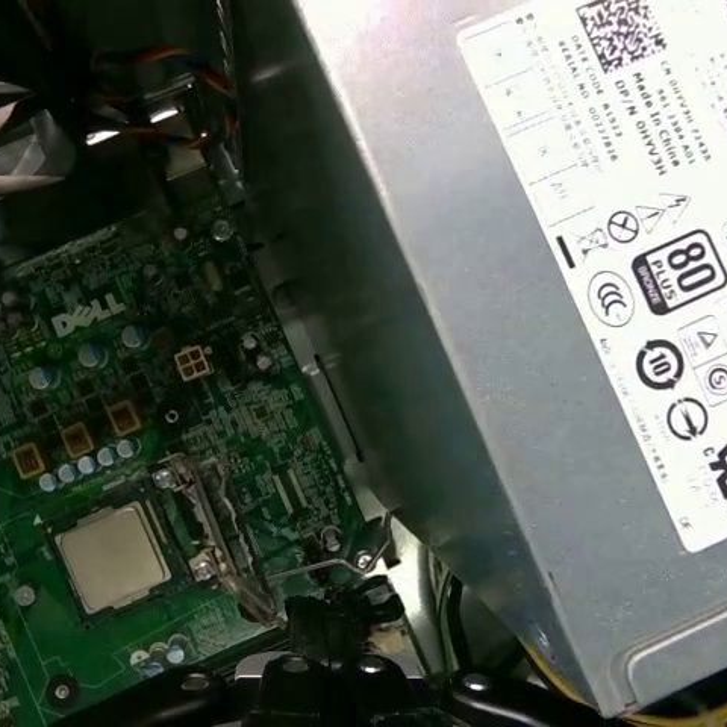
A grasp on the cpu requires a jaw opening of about 33 millimeters.
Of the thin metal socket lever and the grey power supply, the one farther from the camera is the thin metal socket lever.
